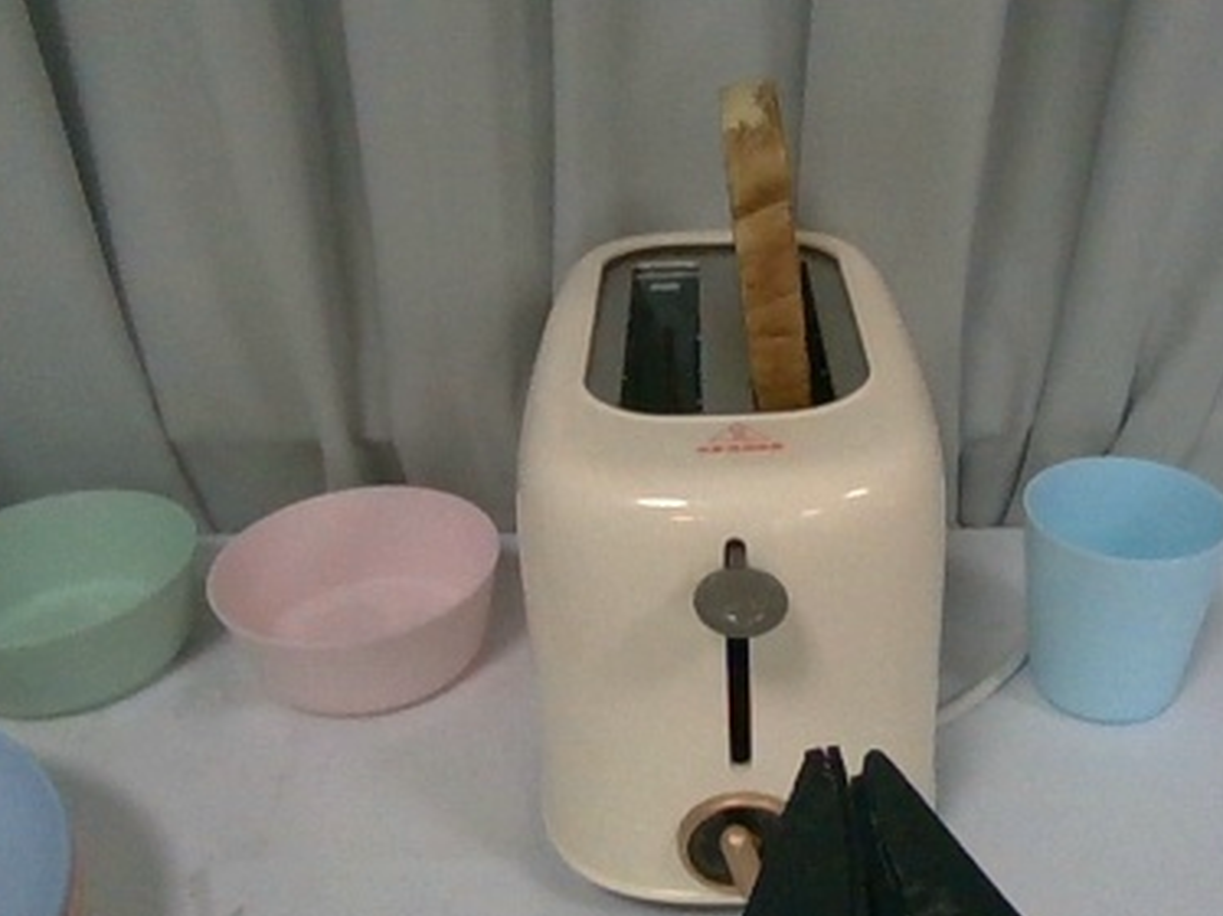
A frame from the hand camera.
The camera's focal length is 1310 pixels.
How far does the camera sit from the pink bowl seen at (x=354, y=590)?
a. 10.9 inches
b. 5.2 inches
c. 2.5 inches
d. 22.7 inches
d.
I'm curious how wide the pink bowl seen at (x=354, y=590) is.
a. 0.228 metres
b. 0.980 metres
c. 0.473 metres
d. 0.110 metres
d.
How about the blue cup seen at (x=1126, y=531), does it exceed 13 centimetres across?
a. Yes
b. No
b.
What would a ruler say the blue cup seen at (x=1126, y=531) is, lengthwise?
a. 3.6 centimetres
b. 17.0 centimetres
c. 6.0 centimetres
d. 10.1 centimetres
d.
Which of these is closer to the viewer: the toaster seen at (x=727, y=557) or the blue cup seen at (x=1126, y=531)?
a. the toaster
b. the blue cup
a.
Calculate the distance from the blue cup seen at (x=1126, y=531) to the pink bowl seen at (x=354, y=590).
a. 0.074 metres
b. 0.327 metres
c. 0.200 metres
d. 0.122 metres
b.
